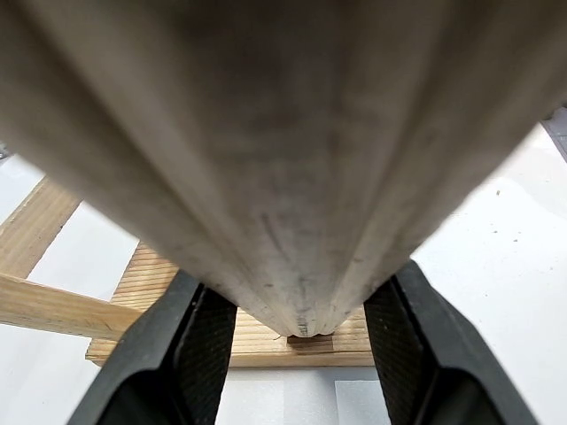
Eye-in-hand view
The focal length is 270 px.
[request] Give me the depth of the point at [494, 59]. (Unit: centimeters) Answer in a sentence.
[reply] In camera coordinates, the point at [494, 59] has a depth of 3 cm.
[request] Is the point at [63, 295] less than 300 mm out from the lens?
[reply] yes
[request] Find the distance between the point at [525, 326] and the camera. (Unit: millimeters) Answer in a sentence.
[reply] The camera sees the point at [525, 326] at a depth of 179 mm.
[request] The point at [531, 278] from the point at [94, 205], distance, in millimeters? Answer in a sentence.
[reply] A string stretched from the point at [531, 278] to the point at [94, 205] would measure 263 mm.
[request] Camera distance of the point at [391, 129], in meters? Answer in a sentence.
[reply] The distance between the lens and the point at [391, 129] is 0.03 m.
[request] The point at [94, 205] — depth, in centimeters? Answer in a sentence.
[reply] The z-distance from the camera to the point at [94, 205] is 4 cm.
